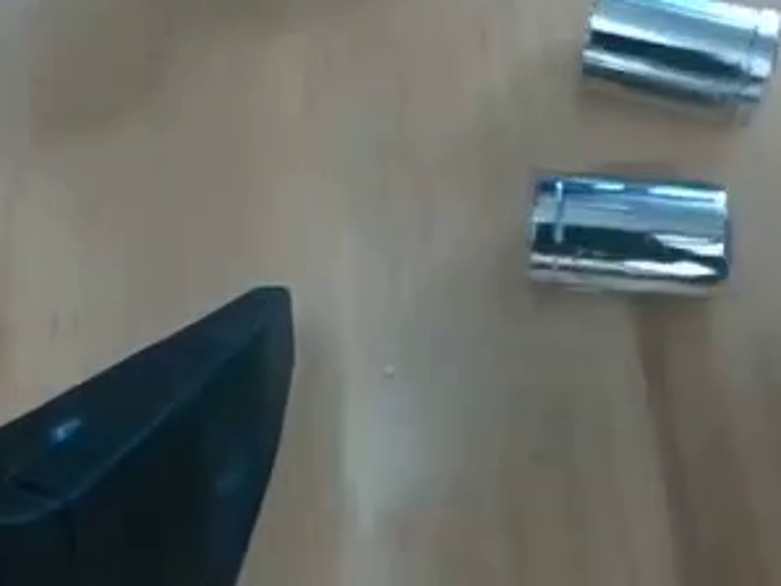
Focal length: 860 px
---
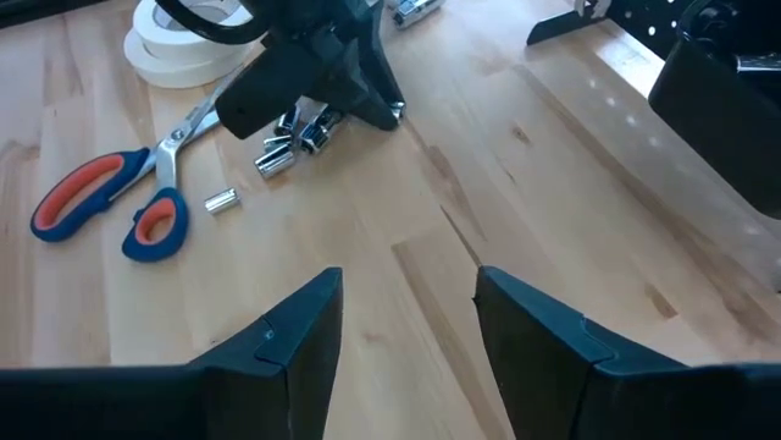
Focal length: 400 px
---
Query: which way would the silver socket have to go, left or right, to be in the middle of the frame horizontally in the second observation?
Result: right
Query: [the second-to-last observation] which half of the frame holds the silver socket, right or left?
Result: right
